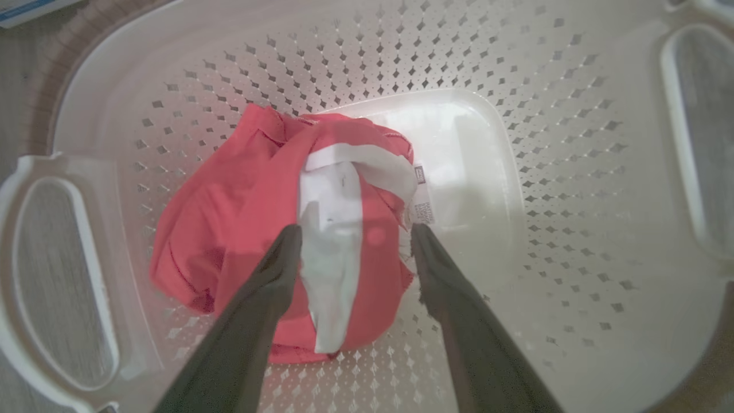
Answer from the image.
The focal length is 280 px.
For this image, determine the depth of the point at x=192, y=158. [millimetres] Roughly is fine. Leave out the unit.

204

Straight-line distance, the point at x=206, y=207 to the point at x=305, y=202 in millimetres? Roughly is fine. Leave out the unit.

77

Estimate how far from the lens the point at x=287, y=193 is. [millimetres] Roughly is fine. Leave out the unit.

151

the depth at the point at x=206, y=207 in millimetres? Roughly is fine. Leave out the unit.

180

How much distance separates the camera from the point at x=370, y=55 in millimetres? Roughly is fine. Leave out the unit.

175

